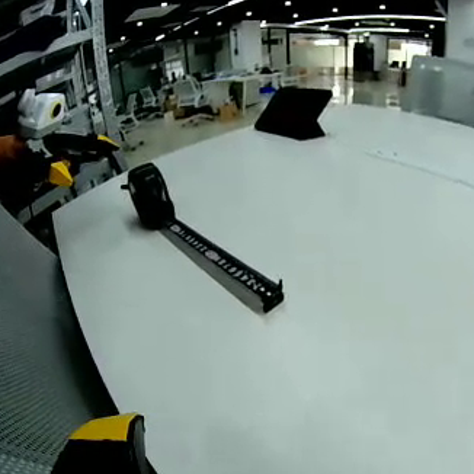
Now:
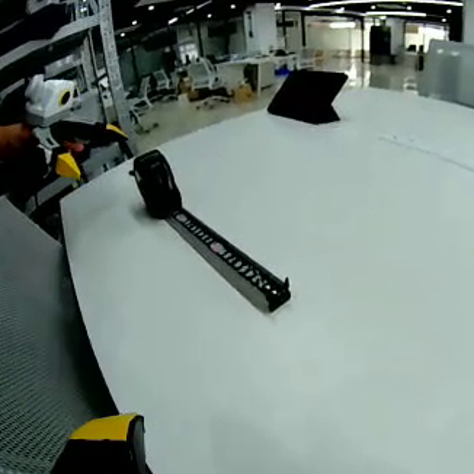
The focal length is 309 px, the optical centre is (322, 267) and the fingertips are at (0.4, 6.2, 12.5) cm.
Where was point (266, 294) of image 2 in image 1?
[261, 296]
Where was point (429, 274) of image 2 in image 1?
[416, 277]
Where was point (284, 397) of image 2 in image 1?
[281, 393]
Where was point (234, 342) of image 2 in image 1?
[230, 345]
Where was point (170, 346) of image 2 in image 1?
[168, 348]
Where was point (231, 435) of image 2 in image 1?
[229, 436]
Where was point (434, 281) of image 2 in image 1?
[421, 283]
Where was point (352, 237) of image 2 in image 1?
[341, 244]
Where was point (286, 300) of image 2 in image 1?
[280, 302]
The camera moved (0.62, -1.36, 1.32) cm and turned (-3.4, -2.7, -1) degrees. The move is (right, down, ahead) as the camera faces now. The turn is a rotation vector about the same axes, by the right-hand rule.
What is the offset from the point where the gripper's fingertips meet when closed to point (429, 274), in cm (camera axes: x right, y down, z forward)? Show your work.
Match in image 1: (416, 277)
Lens distortion: small
Without the rotation = (416, 277) rotated by (3.4, 2.7, 1) degrees = (432, 260)
Parallax in y = 260 − 274 = -14 px
Pixels from centre = 260 − 267 = -7 px
Depth = (focal length × move down − pixels from centre × move ahead) ÷ parallax = (309 × (-1.36) − (-7) × 1.32) ÷ (-14) = (-420.24 − (-9.24)) ÷ (-14) = -411 ÷ (-14) = 29.4 cm
Right of the camera ≈ 10.6 cm
Down from the camera ≈ 0.7 cm
From the fingertips = (right, down, depth) − fingertips = (10.6, 0.7, 29.4) − (0.4, 6.2, 12.5) = (10.2, -5.5, 16.9) cm
If I closed now, would that point be between the fingertips? no
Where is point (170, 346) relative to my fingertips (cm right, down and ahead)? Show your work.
Match in image 1: (168, 348)
Lens distortion: large, but it has little effect on this depth
Without the rotation = (168, 348) rotated by (3.4, 2.7, 1) degrees = (186, 325)
Parallax in y = 325 − 346 = -21 px
Pixels from centre = 325 − 267 = 58 px
Depth = (focal length × move down − pixels from centre × move ahead) ÷ parallax = (309 × (-1.36) − 58 × 1.32) ÷ (-21) = (-420.24 − 76.56) ÷ (-21) = -496.8 ÷ (-21) = 23.7 cm
Right of the camera ≈ -13.1 cm
Down from the camera ≈ 6.9 cm
From the fingertips = (right, down, depth) − fingertips = (-13.1, 6.9, 23.7) − (0.4, 6.2, 12.5) = (-13.5, 0.7, 11.2) cm
If I closed now, would that point be between the fingertips? no
